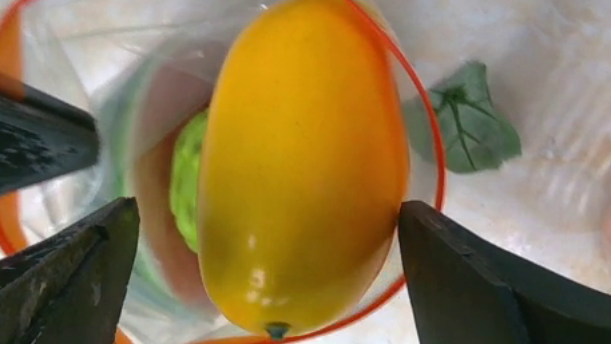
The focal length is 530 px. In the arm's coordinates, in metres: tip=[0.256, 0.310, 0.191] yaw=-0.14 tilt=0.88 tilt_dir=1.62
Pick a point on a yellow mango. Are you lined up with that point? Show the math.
Yellow mango: at (302, 166)
Going straight down, the gripper lands at: (268, 208)
Gap right in the picture: about 0.011 m
Gap up in the picture: about 0.013 m
Picture right, in the arm's axes = (cos(yaw), sin(yaw)) = (cos(-0.14), sin(-0.14)) = (0.990, -0.140)
Picture up, in the arm's axes = (-sin(yaw), cos(yaw)) = (0.140, 0.990)
Move = gap right * picture right + gap up * picture up = 0.011 * (0.990, -0.140) + 0.013 * (0.140, 0.990) = (0.013, 0.011) m
Goal = tip + move = (0.256, 0.310) + (0.013, 0.011) = (0.269, 0.321) m
Length of the move = sqrt(0.013^2 + 0.011^2) = 0.017 m
Lined up (within 0.02 m)? 0.017 < 0.02, so yes
